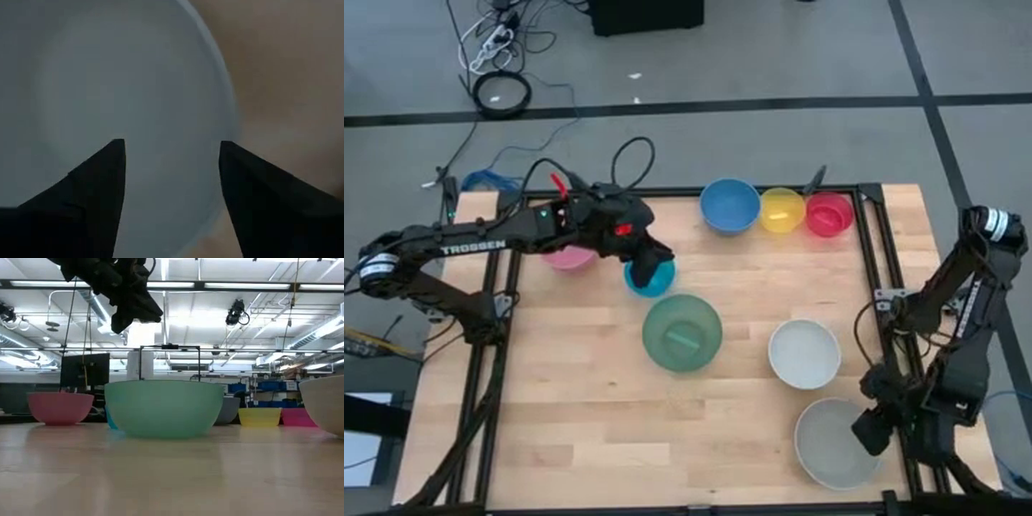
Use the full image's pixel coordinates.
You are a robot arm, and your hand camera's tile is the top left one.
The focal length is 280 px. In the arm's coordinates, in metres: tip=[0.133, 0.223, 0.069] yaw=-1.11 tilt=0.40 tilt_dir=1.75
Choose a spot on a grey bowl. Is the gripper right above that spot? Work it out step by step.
Grey bowl: pixel (81, 77)
Spot straight below the gripper: (205, 107)
Error right in the image: about -0.089 m
Error up in the image: about 0.013 m
Image right, in the arm's axes = (cos(yaw), sin(yaw)) = (cos(-1.11), sin(-1.11)) = (0.445, -0.896)
Image up, in the arm's axes = (-sin(yaw), cos(yaw)) = (0.896, 0.445)
Move = error right * image right + error up * image up = -0.089 * (0.445, -0.896) + 0.013 * (0.896, 0.445) = (-0.028, 0.086) m
Target = tip + move = (0.133, 0.223) + (-0.028, 0.086) = (0.105, 0.309) m
Length of the move = sqrt((-0.028)^2 + 0.086^2) = 0.090 m
Lined up (within 0.02 m)? 0.090 >= 0.02, so no
